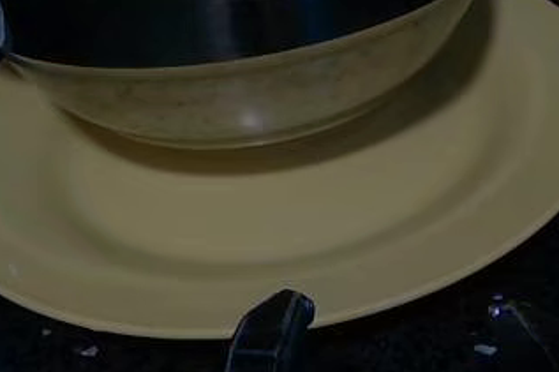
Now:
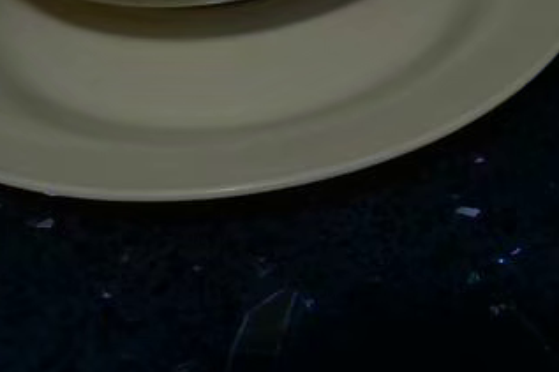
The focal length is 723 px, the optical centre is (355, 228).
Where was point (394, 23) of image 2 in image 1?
[422, 160]
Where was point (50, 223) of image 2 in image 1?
[94, 351]
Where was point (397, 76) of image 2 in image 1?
[422, 213]
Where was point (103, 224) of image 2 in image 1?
[142, 354]
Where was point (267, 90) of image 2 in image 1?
[300, 225]
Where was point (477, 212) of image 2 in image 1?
[493, 350]
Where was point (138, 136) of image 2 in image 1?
[179, 270]
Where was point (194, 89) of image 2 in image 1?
[234, 223]
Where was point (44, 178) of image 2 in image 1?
[91, 313]
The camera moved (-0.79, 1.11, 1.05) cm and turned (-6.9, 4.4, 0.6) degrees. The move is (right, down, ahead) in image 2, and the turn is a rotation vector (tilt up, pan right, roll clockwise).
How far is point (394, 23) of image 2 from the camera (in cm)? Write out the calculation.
Match in image 1: (422, 160)
Lens distortion: small
Corrected for the turn = (422, 160) rotated by (6.9, -4.4, -0.6) degrees = (366, 71)
Disparity in y = 71 − 23 = 48 px
Pixels from centre = 71 − 228 = -157 px
Depth = (focal length × move down − pixels from centre × move ahead) ÷ disparity = (723 × 1.11 − (-157) × 1.05) ÷ 48 = (802.53 − (-164.85)) ÷ 48 = 967.38 ÷ 48 = 20.2 cm
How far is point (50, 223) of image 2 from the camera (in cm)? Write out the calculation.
Match in image 1: (94, 351)
Lens distortion: small
Corrected for the turn = (94, 351) rotated by (6.9, -4.4, -0.6) degrees = (34, 268)
Disparity in y = 268 − 223 = 45 px
Pixels from centre = 268 − 228 = 40 px
Depth = (focal length × move down − pixels from centre × move ahead) ÷ disparity = (723 × 1.11 − 40 × 1.05) ÷ 45 = (802.53 − 42) ÷ 45 = 760.53 ÷ 45 = 16.9 cm
